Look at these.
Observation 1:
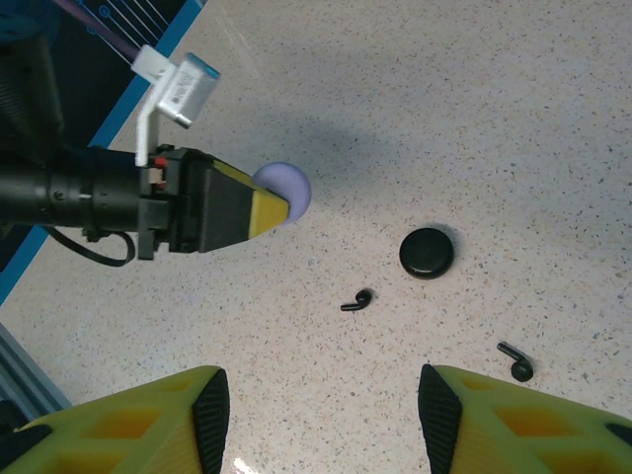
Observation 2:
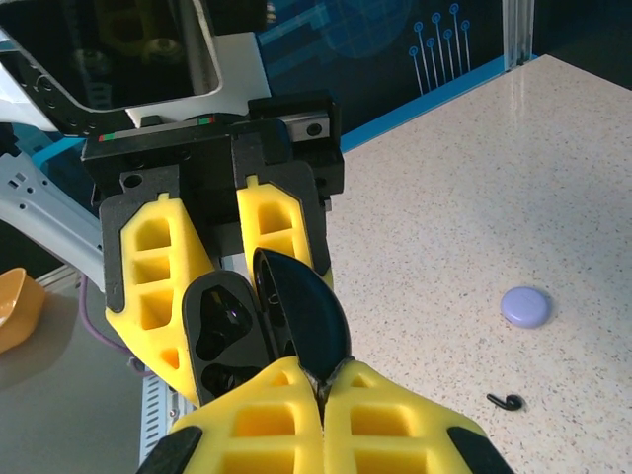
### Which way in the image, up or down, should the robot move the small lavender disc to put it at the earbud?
down

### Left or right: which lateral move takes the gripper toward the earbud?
right

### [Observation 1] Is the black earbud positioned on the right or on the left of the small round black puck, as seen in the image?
right

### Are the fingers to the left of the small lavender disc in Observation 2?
yep

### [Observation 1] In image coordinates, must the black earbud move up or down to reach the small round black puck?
up

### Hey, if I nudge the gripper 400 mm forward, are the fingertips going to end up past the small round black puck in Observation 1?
yep

